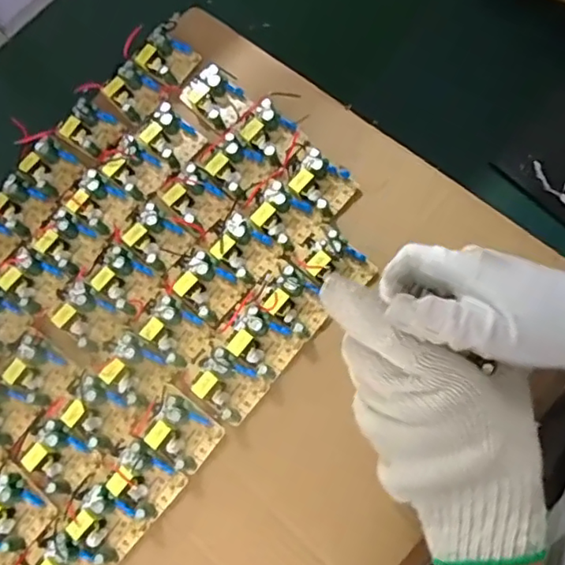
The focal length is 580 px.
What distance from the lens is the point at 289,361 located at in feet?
1.223

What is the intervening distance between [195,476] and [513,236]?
0.265m

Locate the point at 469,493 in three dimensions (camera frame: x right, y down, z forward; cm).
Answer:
(8.9, 10.0, 26.5)

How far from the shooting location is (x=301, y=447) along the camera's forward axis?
1.187 feet

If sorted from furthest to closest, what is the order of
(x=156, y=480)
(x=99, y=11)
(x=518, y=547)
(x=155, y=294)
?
(x=99, y=11) → (x=155, y=294) → (x=156, y=480) → (x=518, y=547)

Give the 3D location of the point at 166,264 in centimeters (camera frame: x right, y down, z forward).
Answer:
(-8.1, -1.2, 40.6)

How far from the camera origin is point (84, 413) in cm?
37.0

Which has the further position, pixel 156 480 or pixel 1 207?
pixel 1 207

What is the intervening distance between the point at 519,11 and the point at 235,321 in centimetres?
50.7

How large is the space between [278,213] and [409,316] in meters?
0.164

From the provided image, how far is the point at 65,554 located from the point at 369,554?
182 mm

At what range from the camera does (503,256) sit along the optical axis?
0.296 meters

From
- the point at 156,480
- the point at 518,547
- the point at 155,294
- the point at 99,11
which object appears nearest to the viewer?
the point at 518,547

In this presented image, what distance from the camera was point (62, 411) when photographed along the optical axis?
1.222 ft

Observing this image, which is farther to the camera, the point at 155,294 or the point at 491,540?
the point at 155,294

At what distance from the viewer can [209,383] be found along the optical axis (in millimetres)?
360

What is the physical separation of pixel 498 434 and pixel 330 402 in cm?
12.4

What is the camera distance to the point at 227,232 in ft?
1.285

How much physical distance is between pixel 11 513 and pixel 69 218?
198mm

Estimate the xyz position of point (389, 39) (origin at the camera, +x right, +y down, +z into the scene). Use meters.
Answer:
(0.130, -0.293, 0.701)

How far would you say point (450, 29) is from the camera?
2.189ft

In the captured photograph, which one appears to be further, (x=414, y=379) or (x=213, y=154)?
(x=213, y=154)

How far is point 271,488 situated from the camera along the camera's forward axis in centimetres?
35.4
